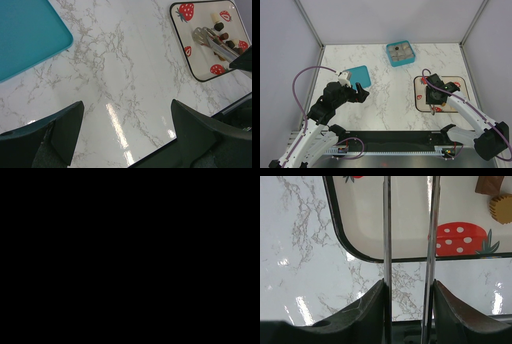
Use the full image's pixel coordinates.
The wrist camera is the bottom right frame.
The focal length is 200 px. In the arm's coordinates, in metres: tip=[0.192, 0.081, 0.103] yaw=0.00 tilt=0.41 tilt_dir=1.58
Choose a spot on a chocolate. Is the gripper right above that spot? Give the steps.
Chocolate: at (506, 208)
Going straight down, the gripper lands at: (409, 239)
Error right in the picture ≈ 0.097 m
Error up in the picture ≈ 0.040 m
Picture right, in the arm's axes = (cos(yaw), sin(yaw)) = (cos(0.00), sin(0.00)) = (1.000, 0.000)
Picture up, in the arm's axes = (-sin(yaw), cos(yaw)) = (0.000, 1.000)
Move = error right · picture right + error up · picture up = 0.097 · (1.000, 0.000) + 0.040 · (0.000, 1.000) = (0.097, 0.040) m
New position = tip + move = (0.192, 0.081) + (0.097, 0.040) = (0.289, 0.121) m
Length of the move = √(0.097² + 0.040²) = 0.105 m
Lined up (within 0.02 m)? 0.105 ≥ 0.02, so no
